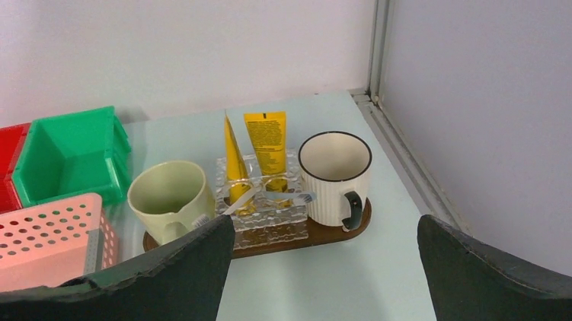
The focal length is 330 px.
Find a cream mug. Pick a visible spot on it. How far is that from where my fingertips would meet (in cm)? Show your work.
Where the fingertips would meet: at (324, 221), depth ≈ 14.9 cm
Cream mug: at (170, 199), depth ≈ 41.9 cm
Forward = object depth - fingertip depth = 41.9 - 14.9 = 27.0 cm
Right of the fingertips ≈ -19.9 cm
Down from the fingertips ≈ 0.3 cm
Straight-line distance = √(forward² + right² + down²) = √(27.0² + (-19.9)² + 0.3²) = 33.5 cm
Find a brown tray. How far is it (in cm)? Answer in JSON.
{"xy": [333, 233], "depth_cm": 43.9}
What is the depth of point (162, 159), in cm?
57.4
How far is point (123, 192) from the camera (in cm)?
49.0
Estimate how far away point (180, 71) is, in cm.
63.9
